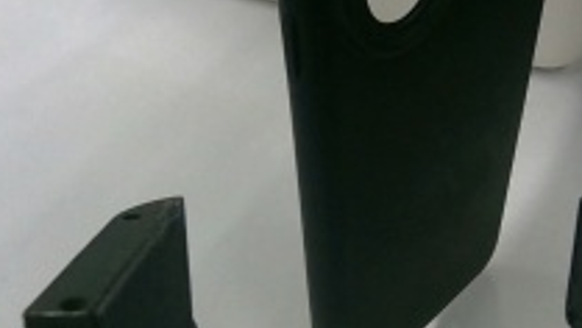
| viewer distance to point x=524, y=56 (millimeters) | 156 |
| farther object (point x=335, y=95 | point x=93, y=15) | point x=93, y=15 |
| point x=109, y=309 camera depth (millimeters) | 72 |
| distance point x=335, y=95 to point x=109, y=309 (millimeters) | 58 |
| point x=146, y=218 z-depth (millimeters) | 96 |
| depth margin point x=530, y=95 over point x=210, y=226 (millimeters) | 43 |
